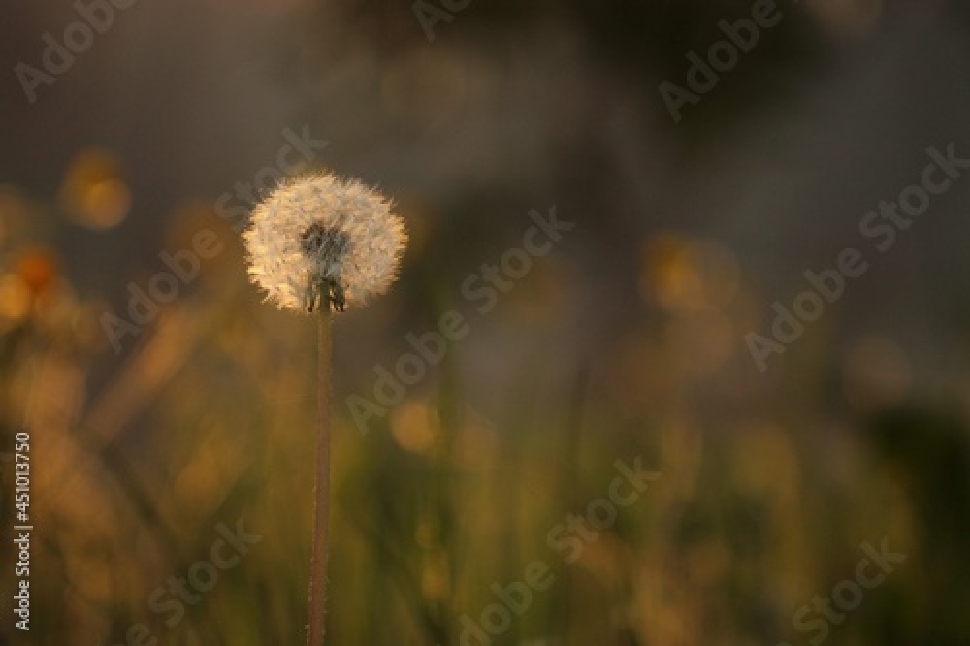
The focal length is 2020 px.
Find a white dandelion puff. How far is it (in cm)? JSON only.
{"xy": [323, 243], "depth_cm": 56.6}
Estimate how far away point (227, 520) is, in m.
0.717
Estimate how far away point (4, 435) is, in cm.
72.6
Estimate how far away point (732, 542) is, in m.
0.745
